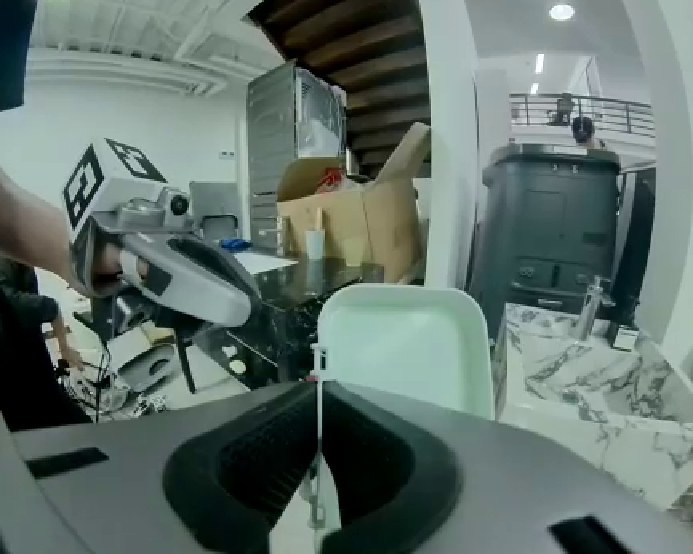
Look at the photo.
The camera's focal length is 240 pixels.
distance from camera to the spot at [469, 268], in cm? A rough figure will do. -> 145 cm
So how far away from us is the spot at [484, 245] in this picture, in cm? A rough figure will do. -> 101 cm
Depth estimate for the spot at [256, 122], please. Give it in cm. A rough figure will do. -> 139 cm
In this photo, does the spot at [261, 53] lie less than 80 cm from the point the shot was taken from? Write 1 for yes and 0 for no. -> 0
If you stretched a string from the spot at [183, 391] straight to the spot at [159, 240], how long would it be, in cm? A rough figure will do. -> 159 cm
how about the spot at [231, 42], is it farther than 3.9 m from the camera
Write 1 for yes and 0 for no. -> 0
